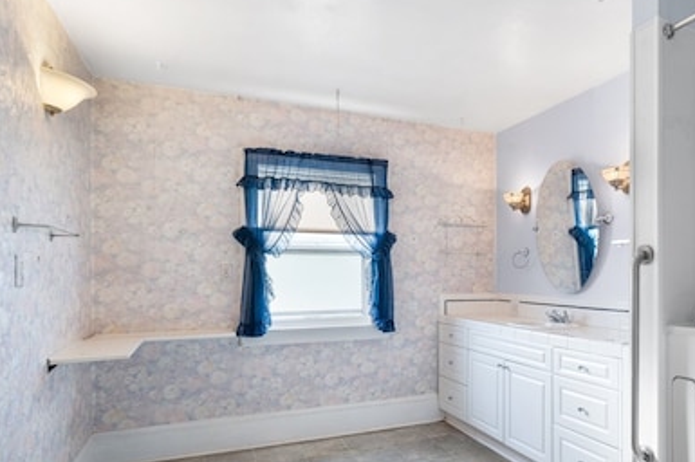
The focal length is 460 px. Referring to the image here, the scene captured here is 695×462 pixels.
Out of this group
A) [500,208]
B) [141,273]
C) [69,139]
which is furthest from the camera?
[500,208]

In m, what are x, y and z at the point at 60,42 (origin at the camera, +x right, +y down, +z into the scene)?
(-1.44, -0.95, 2.73)

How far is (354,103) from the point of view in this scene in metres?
3.59

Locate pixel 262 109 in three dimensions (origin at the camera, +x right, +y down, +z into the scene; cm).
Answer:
(-59, -88, 365)

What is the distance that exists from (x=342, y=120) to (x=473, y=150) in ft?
3.95

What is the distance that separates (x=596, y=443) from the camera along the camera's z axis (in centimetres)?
214

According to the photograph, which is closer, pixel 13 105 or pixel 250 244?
pixel 13 105

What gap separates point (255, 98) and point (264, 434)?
245cm

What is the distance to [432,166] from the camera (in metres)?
3.94

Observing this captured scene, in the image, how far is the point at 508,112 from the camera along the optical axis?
360cm

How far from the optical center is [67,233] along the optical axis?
2538 mm

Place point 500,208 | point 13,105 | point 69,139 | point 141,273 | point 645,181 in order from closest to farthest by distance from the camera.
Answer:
point 645,181 < point 13,105 < point 69,139 < point 141,273 < point 500,208

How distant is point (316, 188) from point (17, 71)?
1.89m

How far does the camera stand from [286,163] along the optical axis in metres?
3.58

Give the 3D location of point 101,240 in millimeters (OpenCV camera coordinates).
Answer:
(-1566, 86, 3312)

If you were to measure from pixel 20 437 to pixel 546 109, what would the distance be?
3.64 m

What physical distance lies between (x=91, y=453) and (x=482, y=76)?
3.43 m

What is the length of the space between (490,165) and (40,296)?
3357mm

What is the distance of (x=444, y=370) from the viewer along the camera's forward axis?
145 inches

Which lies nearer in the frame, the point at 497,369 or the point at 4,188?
the point at 4,188

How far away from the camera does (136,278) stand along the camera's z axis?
11.0ft

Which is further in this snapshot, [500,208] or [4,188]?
[500,208]

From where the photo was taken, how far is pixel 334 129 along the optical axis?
3770 mm
